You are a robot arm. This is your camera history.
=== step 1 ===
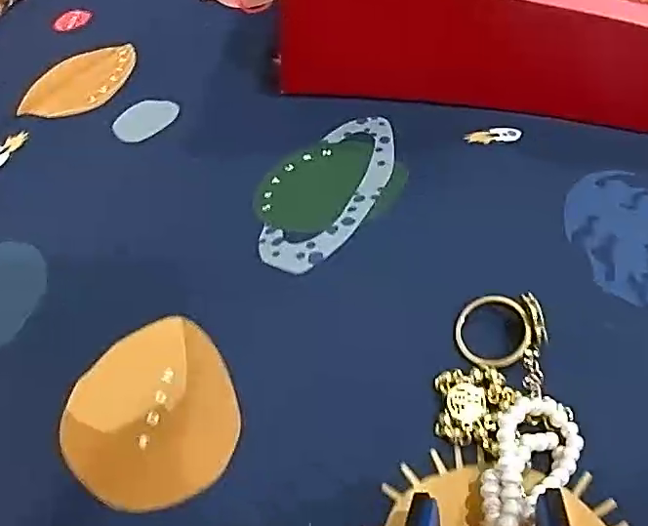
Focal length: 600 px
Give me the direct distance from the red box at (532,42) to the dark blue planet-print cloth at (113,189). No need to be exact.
147 mm
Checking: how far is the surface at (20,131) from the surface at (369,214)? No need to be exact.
145 mm
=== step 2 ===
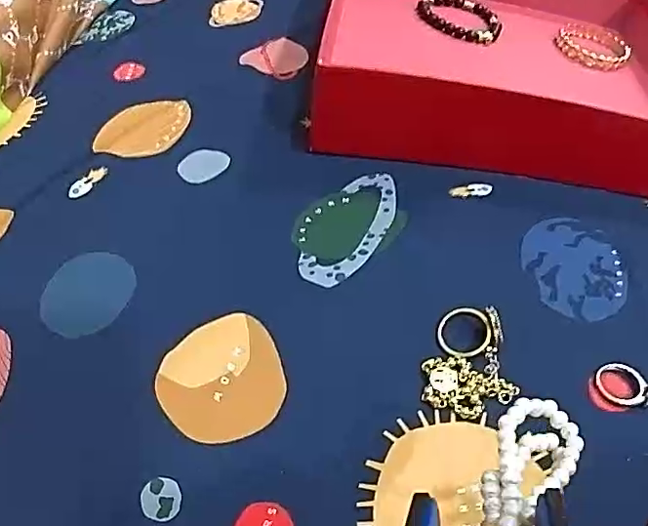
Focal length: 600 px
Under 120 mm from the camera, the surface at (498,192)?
no
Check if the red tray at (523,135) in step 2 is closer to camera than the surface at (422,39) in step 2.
yes
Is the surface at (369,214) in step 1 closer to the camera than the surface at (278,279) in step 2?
yes
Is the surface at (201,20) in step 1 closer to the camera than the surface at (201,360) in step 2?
no
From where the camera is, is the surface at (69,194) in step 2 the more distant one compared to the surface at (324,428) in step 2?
yes
